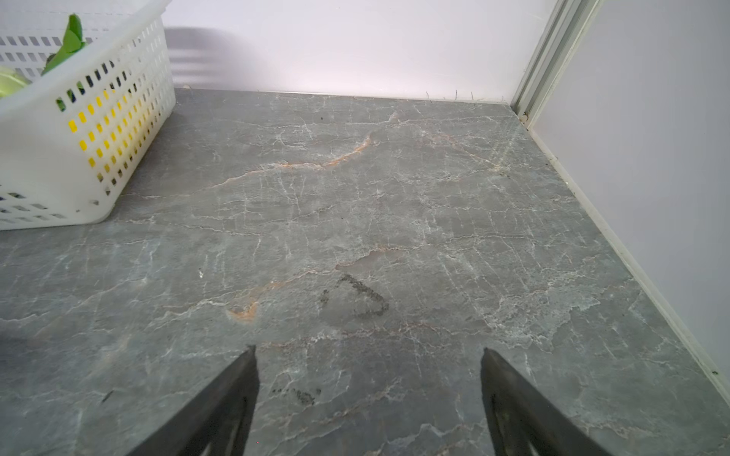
i need the depth for point x=178, y=349
(Unit: cm) Return JSON. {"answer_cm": 15.9}
If you measured straight from point x=255, y=415 to point x=415, y=281 with a ruler, what would you get in cm? Return JSON. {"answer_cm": 12.7}
Which lies at a shorter distance from the camera: point x=255, y=415 or point x=415, y=281? Return JSON. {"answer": "point x=255, y=415"}
How far off is point x=635, y=264 from whoever took this picture in cm? Return JSON. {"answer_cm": 23.8}
